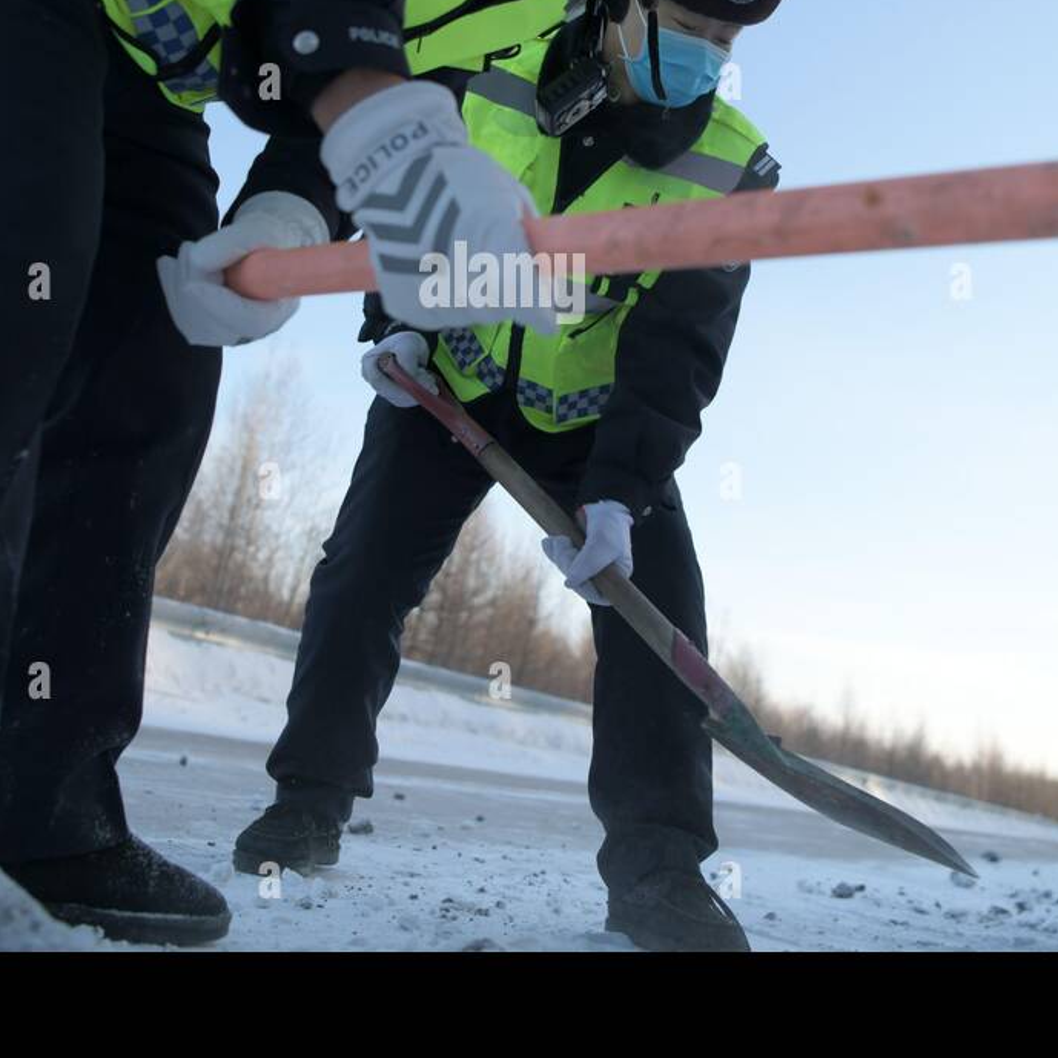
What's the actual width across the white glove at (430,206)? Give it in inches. I'd say 4.5 inches.
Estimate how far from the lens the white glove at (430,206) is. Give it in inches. It's about 43.9 inches away.
